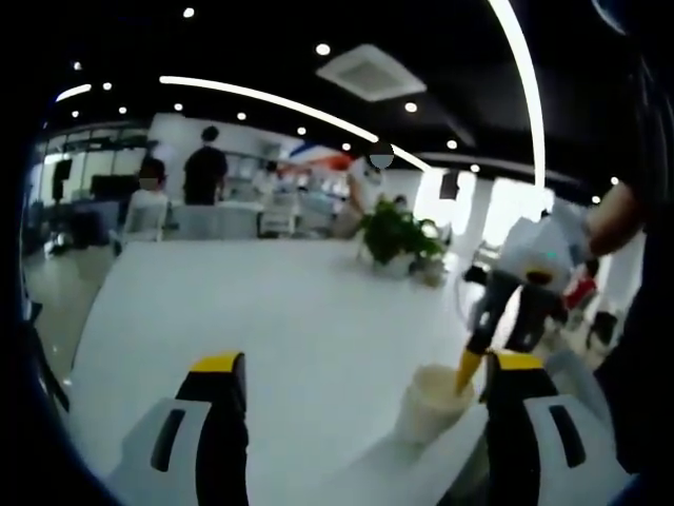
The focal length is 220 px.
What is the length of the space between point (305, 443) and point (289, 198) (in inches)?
125.74

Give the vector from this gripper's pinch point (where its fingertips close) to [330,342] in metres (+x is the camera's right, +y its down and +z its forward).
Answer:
(-0.057, 0.111, 0.291)

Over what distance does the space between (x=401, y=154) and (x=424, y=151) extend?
0.579 metres

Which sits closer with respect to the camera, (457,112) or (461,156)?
(457,112)

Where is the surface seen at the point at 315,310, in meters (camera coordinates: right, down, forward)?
(-0.110, 0.124, 0.531)

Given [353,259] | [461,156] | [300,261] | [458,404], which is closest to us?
[458,404]

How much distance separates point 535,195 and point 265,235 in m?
5.378

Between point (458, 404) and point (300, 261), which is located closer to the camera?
point (458, 404)

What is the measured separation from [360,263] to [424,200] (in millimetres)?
5181

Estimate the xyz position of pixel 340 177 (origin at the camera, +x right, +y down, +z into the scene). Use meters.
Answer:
(-0.515, -2.125, 5.555)

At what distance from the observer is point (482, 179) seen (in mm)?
4638

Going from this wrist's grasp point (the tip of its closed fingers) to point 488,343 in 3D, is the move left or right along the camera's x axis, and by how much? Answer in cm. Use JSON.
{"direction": "right", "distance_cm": 12.9}

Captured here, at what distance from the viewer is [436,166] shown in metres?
5.369

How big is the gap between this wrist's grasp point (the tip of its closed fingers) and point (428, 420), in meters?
0.134

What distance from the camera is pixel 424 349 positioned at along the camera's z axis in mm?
446

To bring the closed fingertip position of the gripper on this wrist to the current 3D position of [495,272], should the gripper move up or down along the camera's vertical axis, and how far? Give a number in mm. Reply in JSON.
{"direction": "up", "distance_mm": 38}

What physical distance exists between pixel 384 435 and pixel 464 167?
5828 mm

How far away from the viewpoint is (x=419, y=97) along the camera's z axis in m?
2.626

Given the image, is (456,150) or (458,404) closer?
(458,404)

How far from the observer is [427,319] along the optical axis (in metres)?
0.592

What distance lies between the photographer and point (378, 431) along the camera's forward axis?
22.9cm

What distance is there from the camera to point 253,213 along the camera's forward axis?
1.082m

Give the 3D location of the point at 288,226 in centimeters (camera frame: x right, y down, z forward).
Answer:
(-100.0, -46.0, 296.4)

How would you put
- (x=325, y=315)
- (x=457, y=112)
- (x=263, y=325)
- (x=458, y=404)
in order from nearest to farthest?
(x=458, y=404), (x=263, y=325), (x=325, y=315), (x=457, y=112)

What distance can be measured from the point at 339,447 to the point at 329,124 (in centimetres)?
581.8

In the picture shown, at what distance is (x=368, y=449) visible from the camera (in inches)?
7.81

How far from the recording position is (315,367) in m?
0.336
